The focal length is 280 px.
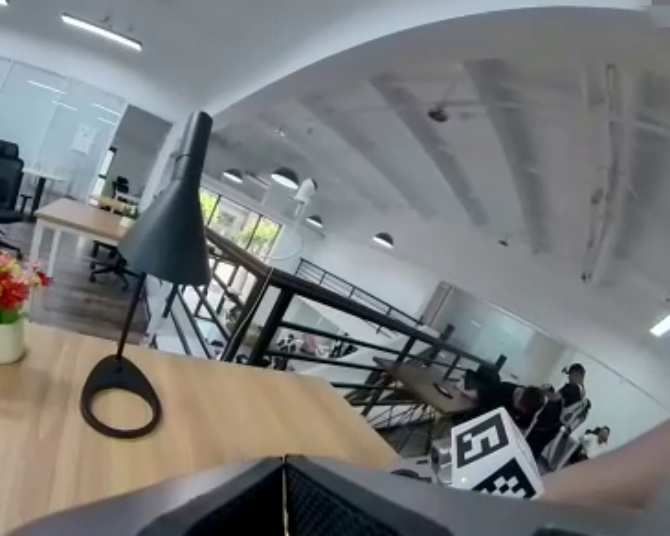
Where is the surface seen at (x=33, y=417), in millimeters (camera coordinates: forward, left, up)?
(212, 423, -201)

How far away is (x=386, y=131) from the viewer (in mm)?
3881

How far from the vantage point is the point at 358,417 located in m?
0.796

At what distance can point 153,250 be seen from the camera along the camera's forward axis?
300 mm

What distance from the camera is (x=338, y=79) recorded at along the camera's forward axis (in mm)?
1533

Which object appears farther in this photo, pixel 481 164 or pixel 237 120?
pixel 481 164

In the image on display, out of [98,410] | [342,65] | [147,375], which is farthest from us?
[342,65]

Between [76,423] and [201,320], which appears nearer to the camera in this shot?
[76,423]

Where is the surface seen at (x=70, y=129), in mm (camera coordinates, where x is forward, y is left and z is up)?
(3028, 3958, 2436)

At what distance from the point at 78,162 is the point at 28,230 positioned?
5.121ft

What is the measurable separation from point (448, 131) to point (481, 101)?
2.311 ft

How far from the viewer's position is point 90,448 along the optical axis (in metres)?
0.238

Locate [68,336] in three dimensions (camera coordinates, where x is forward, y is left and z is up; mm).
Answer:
(413, 565, -130)

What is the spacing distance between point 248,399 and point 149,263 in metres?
0.446

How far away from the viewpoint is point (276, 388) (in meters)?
0.714

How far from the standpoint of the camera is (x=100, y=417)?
29.6 centimetres

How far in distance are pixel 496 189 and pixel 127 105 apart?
19.198 ft

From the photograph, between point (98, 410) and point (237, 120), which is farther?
point (237, 120)

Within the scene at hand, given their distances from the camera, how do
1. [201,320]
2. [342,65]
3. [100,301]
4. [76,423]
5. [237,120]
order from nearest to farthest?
[76,423], [342,65], [201,320], [100,301], [237,120]

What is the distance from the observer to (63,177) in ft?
10.243

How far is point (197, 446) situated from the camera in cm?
36.6

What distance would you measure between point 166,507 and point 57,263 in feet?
11.305

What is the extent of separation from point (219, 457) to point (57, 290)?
97.90 inches
